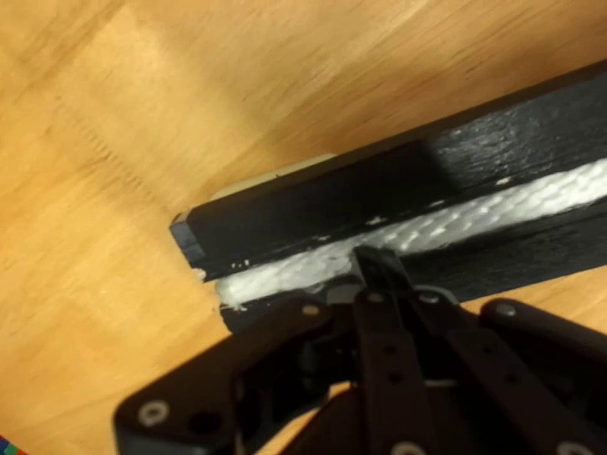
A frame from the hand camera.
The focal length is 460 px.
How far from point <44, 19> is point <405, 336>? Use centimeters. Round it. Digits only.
20
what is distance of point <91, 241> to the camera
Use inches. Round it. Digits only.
10
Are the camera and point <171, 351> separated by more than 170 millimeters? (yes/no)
Yes
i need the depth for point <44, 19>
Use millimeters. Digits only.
196
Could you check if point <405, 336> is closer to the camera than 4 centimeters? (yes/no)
No
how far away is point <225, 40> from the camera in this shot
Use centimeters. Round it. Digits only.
20
